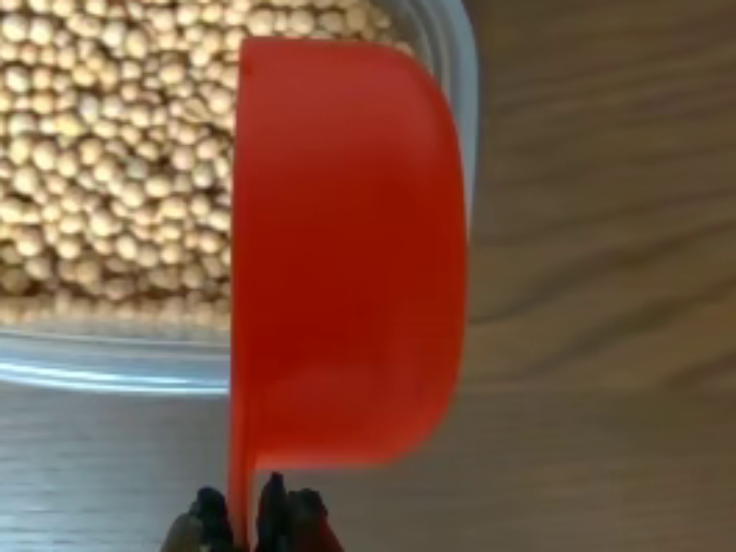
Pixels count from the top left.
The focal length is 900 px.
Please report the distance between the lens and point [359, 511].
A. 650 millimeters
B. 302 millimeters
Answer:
B. 302 millimeters
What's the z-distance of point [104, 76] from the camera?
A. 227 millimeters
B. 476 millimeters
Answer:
A. 227 millimeters
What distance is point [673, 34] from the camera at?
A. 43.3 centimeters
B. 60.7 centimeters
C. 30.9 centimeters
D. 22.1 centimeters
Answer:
C. 30.9 centimeters
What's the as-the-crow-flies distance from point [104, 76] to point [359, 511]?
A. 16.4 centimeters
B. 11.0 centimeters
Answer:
A. 16.4 centimeters
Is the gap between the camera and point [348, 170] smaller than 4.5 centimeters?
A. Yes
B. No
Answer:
B. No
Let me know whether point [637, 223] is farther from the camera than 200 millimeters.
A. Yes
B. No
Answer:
A. Yes
